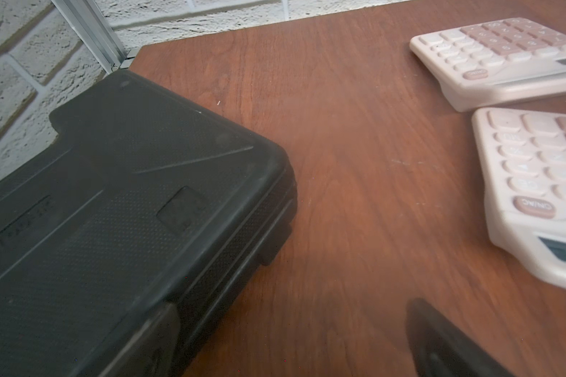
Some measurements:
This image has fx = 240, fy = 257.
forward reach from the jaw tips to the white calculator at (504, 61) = 16.1 cm.
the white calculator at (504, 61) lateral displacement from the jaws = Right 17.9 cm.
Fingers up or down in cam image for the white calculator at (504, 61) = Up.
